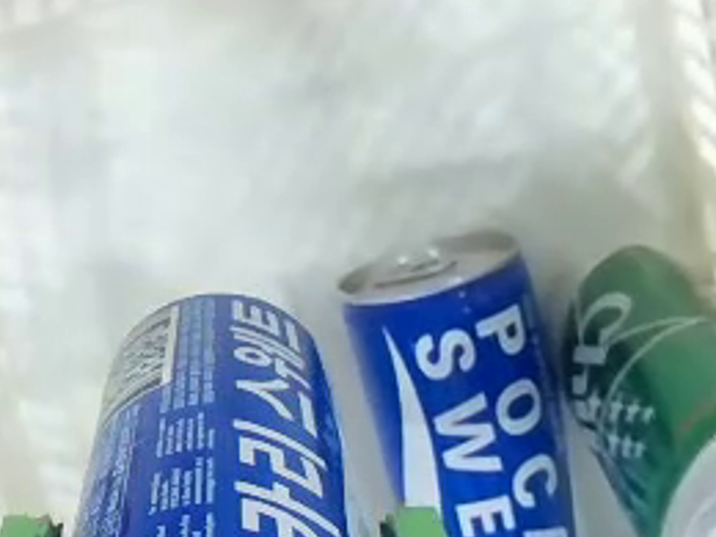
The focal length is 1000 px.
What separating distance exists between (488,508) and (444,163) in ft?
0.324

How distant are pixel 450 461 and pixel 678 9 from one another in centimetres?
14.0

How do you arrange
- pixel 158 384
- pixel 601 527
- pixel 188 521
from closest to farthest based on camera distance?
1. pixel 188 521
2. pixel 158 384
3. pixel 601 527

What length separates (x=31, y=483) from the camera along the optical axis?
0.310m

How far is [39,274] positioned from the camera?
295 mm

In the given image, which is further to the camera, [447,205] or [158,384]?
[447,205]

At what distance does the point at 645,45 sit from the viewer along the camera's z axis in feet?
0.934

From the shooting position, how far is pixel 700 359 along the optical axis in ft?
0.669

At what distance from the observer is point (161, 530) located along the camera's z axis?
0.125 metres

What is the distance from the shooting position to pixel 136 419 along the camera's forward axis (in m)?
0.157

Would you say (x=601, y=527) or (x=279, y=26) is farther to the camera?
(x=601, y=527)

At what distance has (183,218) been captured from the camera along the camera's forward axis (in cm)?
29.3

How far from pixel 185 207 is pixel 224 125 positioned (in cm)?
2.7

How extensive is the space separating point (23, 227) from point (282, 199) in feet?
0.261

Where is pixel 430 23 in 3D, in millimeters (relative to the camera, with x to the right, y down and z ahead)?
(22, -70, 282)

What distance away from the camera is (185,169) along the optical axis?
0.950ft

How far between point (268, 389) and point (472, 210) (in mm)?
144

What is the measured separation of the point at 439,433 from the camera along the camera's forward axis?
10.10 inches

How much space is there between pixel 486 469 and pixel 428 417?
2.1cm

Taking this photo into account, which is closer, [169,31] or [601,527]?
[169,31]

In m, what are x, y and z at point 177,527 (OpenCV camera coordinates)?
(-0.023, 0.034, 0.125)

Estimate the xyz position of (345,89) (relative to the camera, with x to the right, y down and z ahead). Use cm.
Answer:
(-0.3, -5.1, 28.6)

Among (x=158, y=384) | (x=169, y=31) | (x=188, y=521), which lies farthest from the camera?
(x=169, y=31)
